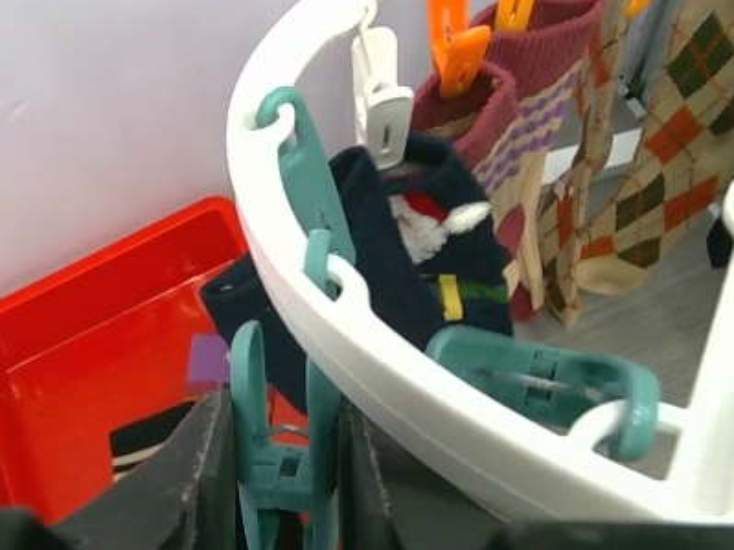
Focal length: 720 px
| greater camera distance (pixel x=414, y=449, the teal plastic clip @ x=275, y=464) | the teal plastic clip @ x=275, y=464 |
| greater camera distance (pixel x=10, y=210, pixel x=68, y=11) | pixel x=10, y=210 |
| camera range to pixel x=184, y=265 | 62.0 cm |
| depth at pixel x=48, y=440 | 58.0 cm |
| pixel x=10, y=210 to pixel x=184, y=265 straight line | 14.8 cm |
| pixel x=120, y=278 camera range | 59.4 cm |
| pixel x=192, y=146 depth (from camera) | 56.6 cm |
